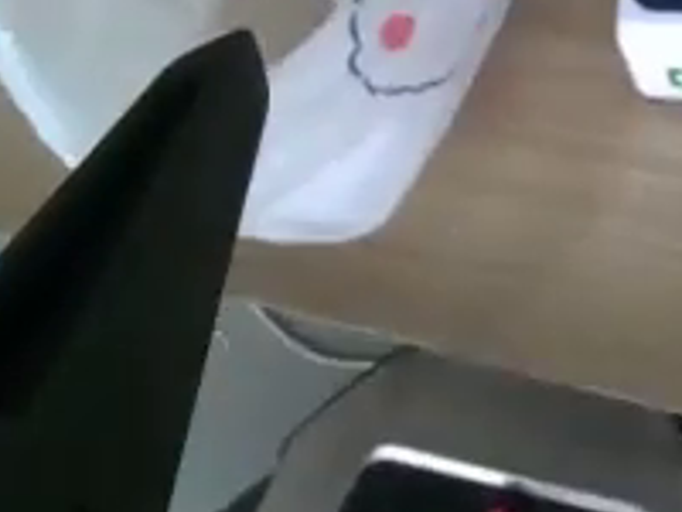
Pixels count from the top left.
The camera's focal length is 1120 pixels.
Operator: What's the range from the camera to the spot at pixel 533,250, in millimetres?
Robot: Its depth is about 433 millimetres.
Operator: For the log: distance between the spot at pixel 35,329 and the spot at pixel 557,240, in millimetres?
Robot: Around 355 millimetres, point to point.
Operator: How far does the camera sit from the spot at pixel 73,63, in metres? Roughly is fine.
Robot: Roughly 0.38 metres from the viewpoint.
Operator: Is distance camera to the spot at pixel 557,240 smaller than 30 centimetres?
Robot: No.
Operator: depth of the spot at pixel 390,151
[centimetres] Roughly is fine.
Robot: Looks like 38 centimetres.
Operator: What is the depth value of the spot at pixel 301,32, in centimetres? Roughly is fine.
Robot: 49 centimetres.
